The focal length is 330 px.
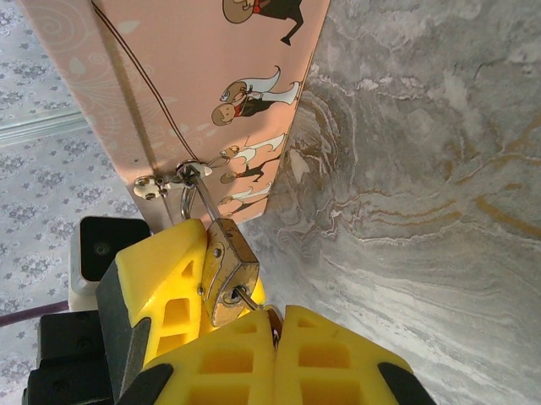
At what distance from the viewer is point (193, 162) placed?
154 millimetres

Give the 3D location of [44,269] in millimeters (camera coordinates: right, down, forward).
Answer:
(-439, 131, 630)

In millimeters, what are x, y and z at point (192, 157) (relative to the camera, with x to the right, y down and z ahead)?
(-36, -20, 151)

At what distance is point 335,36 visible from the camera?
4.38 inches

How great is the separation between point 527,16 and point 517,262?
0.051 meters

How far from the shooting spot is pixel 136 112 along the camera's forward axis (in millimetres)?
114

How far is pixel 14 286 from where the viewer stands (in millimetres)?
612

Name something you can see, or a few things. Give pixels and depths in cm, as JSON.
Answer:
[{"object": "small brass padlock", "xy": [226, 271], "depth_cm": 10.5}, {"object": "hasp", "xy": [178, 178], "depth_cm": 15.7}, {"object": "key", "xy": [273, 315], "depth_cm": 8.7}]

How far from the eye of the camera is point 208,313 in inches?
4.44

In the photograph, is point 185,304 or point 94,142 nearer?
point 185,304

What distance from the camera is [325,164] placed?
147 mm

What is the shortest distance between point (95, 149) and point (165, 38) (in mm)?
718

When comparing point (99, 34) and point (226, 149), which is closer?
point (99, 34)

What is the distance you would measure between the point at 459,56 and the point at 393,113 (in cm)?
2.6

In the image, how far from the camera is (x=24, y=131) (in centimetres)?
68.3

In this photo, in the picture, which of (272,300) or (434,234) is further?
(272,300)

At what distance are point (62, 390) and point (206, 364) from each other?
3.87 inches

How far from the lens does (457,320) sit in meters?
0.100
